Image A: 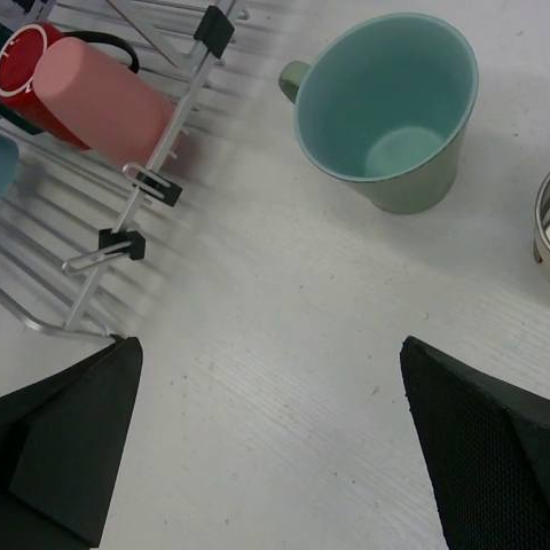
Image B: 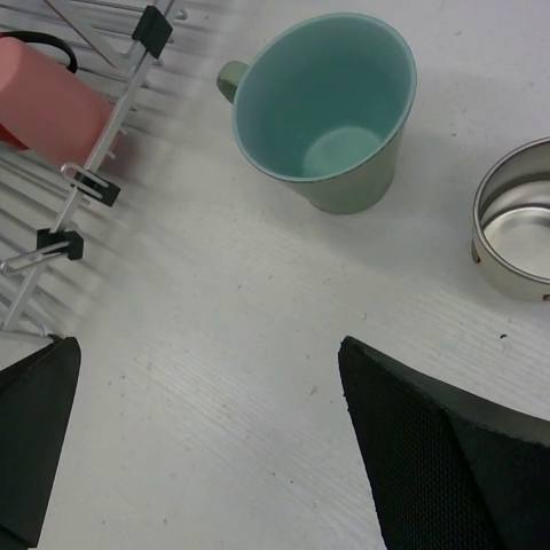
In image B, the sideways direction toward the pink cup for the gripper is left.
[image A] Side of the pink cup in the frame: left.
